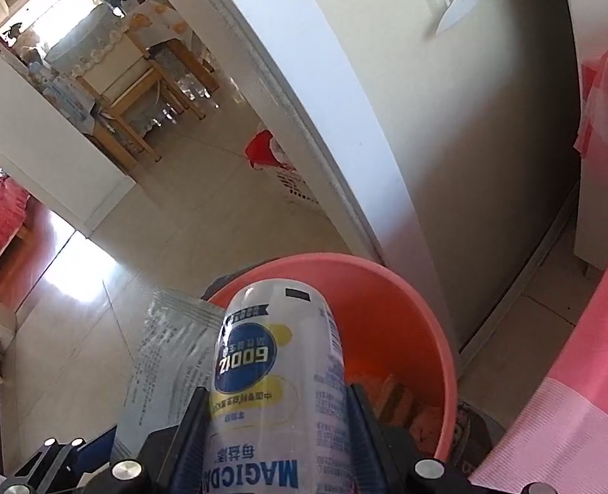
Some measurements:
the spot at pixel (x=493, y=471) observed depth	3.5 inches.
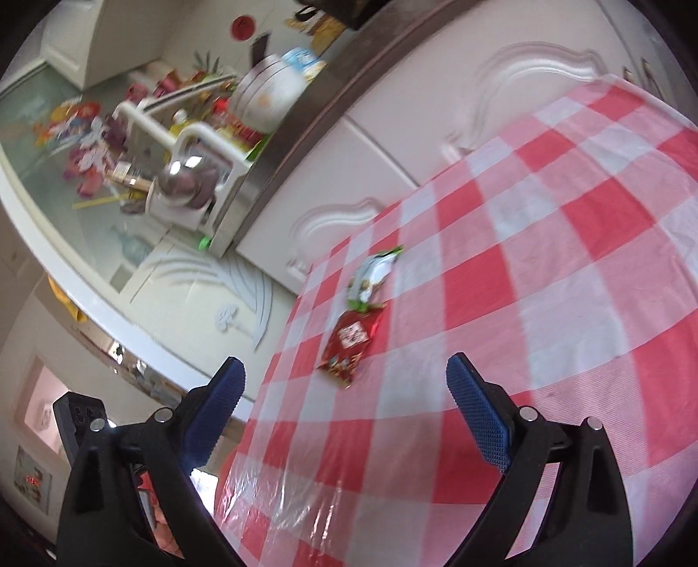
the spot at pixel (x=268, y=188) observed depth	16.0 inches.
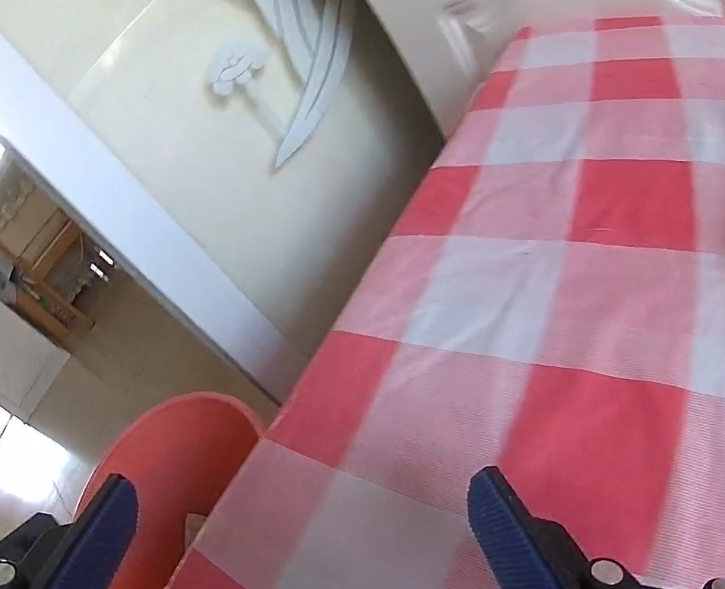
the spot at pixel (x=14, y=418) observed depth	74.9 inches.
